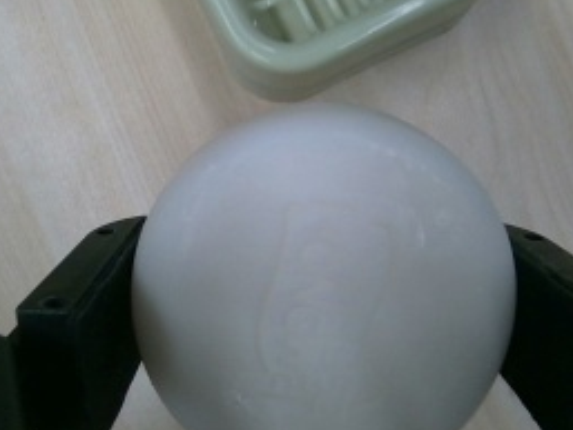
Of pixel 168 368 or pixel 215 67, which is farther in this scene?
pixel 215 67

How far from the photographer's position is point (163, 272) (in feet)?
0.24

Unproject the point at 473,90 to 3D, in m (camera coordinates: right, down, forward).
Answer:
(0.061, -0.041, 0.162)

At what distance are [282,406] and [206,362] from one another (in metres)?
0.01

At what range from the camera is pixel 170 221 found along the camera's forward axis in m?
0.07

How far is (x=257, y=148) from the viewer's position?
0.235ft

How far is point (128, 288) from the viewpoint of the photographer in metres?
0.08

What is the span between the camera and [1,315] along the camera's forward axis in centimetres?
16.1

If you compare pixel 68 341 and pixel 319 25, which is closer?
pixel 68 341

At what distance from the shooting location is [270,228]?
7.0cm

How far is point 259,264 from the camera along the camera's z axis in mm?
70

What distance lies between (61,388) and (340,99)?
12.4 cm

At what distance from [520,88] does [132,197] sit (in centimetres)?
13.4

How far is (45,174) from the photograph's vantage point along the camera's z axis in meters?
0.16

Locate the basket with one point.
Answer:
[348, 12]

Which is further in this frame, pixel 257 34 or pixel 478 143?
pixel 478 143

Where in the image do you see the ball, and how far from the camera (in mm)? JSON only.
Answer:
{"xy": [324, 288], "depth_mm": 70}

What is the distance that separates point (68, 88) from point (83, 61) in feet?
0.03

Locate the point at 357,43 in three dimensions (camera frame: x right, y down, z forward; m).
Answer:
(0.019, -0.046, 0.129)
